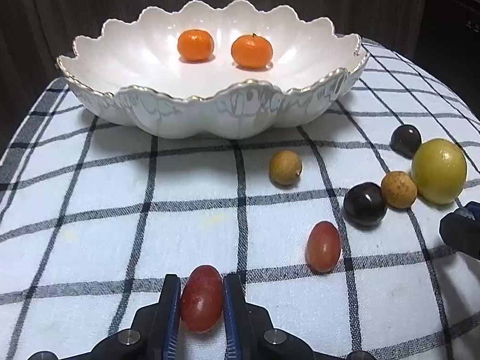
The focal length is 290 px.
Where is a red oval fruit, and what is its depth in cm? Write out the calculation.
Pixel: (203, 291)
Edge pixels: (201, 265), (201, 332)
Apparent size = 332 - 265 = 67 px
True size ~ 3.0 cm
Distance = focal length * true size / apparent size = 290 * 3.0 / 67 = 13.0 cm
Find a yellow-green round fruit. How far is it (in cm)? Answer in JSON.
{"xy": [439, 163], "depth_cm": 14.5}
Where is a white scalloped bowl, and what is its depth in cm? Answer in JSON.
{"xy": [130, 76], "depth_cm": 28.6}
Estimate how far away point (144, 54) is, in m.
0.307
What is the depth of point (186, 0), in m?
0.523
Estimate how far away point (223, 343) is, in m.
0.125
